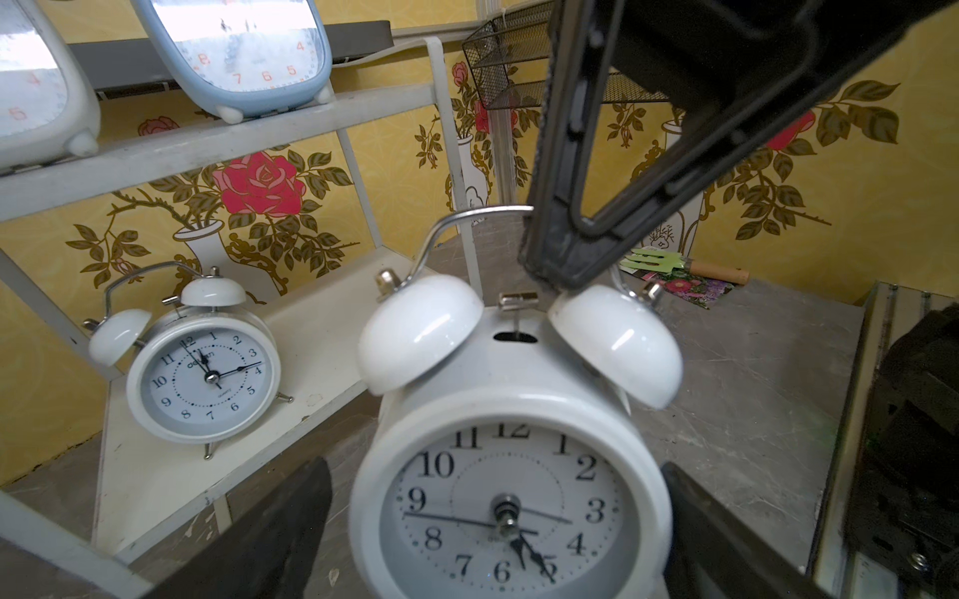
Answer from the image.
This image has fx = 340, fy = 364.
In this wrist-cam shot, is the round white twin-bell alarm clock at <205, 371> on the left or the right side of the fingers?
[A] left
[B] right
A
How much more must the gripper move forward for its fingers to be level with the round white twin-bell alarm clock at <205, 371>?
[A] 0.10 m
[B] 0.02 m
[C] 0.05 m
[D] 0.20 m
A
